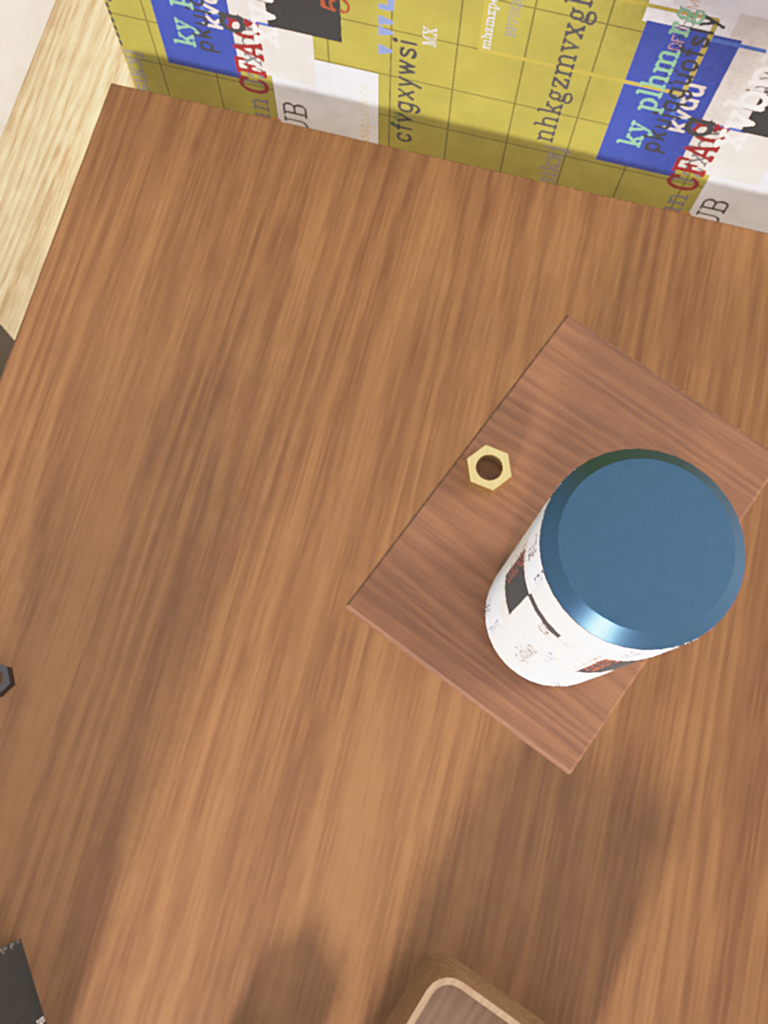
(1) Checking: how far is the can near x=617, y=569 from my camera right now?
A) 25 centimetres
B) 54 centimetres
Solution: A
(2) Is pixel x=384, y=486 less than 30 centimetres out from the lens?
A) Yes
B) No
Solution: B
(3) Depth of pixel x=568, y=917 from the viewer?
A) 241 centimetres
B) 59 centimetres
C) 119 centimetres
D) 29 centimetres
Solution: B
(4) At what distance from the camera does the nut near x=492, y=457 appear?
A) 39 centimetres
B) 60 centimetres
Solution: A
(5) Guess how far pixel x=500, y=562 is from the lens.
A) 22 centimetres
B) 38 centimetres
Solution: B
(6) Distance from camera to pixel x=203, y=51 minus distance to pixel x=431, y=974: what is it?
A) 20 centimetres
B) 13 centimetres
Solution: A
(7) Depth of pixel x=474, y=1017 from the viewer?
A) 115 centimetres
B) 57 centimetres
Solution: B
